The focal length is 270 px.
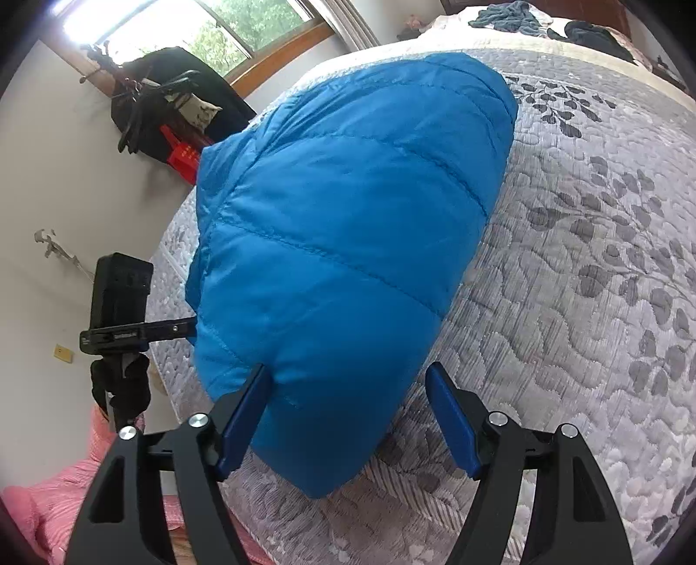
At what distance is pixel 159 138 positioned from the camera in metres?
0.832

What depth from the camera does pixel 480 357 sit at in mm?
152

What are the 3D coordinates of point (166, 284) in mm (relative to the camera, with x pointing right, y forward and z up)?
(-363, 443, 23)

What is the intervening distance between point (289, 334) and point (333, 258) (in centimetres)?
4.0

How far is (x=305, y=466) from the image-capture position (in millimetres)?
117

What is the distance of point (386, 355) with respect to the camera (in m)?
0.116

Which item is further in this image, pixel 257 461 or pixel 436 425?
pixel 257 461

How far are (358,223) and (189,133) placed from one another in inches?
50.72

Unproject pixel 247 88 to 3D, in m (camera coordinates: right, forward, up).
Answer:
(-0.616, 1.177, 1.269)

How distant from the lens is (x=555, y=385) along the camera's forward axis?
120 millimetres

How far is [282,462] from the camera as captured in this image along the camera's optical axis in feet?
0.390

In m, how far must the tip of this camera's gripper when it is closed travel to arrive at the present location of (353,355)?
0.019

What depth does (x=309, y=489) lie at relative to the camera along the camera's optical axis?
11.9 centimetres

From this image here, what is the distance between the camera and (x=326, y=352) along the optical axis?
11.4 cm

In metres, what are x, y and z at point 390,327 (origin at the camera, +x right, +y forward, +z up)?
(0.019, 0.117, -0.014)

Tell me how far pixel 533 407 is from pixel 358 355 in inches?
4.52

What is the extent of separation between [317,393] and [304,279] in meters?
0.052

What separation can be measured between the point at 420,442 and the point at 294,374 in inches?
3.86

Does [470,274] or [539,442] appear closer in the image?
[539,442]

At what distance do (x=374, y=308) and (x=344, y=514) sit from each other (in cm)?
15.9

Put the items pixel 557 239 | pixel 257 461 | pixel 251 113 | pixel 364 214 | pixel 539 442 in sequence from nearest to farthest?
pixel 539 442
pixel 364 214
pixel 557 239
pixel 257 461
pixel 251 113

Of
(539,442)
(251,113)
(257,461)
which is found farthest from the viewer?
(251,113)

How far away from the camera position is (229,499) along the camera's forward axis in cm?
18.9

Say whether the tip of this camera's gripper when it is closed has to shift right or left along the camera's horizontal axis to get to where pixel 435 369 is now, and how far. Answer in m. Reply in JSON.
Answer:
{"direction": "right", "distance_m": 0.037}

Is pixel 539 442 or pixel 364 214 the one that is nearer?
pixel 539 442

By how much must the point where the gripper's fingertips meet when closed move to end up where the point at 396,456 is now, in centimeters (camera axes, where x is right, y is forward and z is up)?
(3.1, 2.4, -7.1)

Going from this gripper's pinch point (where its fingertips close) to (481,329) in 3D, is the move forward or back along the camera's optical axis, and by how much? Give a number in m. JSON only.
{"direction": "forward", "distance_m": 0.029}
